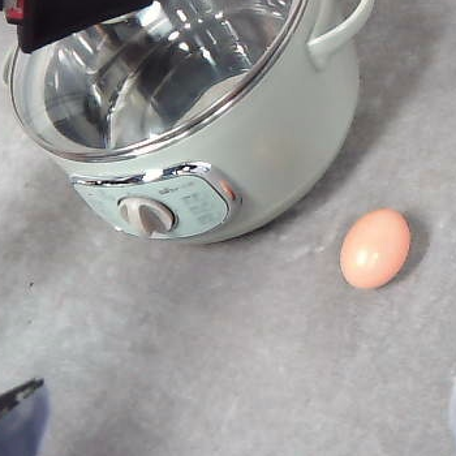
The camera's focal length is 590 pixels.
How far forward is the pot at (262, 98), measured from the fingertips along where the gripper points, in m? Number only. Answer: 0.262
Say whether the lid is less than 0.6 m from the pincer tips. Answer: yes
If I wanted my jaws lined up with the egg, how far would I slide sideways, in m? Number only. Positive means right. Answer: 0.076
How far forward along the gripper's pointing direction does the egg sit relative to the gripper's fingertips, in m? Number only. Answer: 0.257
